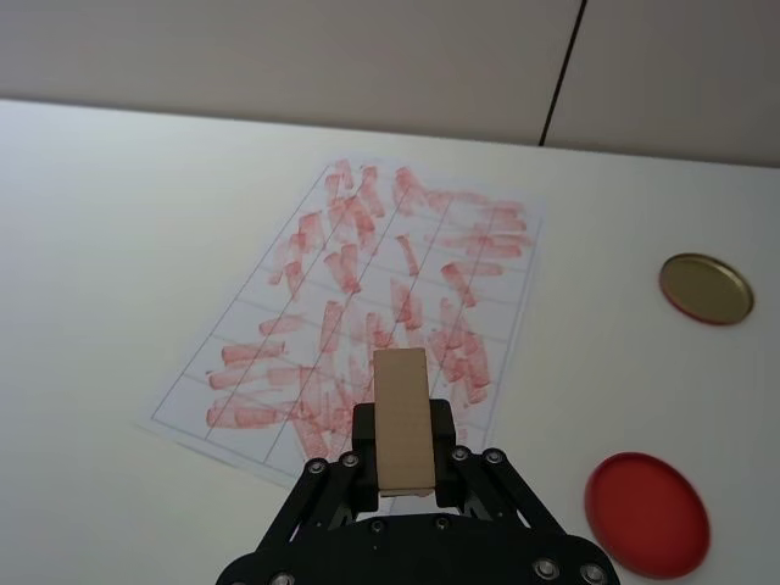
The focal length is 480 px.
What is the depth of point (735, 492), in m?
0.266
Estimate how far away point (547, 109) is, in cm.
42.9
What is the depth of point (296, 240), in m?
0.374
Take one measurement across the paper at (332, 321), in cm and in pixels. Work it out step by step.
True span ≈ 19.2 cm
Edge pixels: (234, 298), (507, 364)
Span in pixels = sqrt((507 - 234)^2 + (364 - 298)^2) = 281 px
